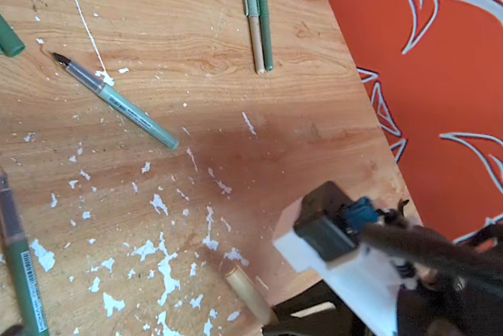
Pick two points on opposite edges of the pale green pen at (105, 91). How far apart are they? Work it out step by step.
Real size ≈ 12.1 cm
Opposite edges: (57, 53), (177, 148)
Size in pixels = √((177 − 57)² + (148 − 53)²) = 153 px
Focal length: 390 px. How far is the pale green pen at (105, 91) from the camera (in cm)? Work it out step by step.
Depth = focal length × real size / size in pixels = 390 × 12.1 / 153 = 30.8 cm
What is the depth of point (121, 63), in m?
0.35
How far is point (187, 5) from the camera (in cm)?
44.7
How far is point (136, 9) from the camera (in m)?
0.39
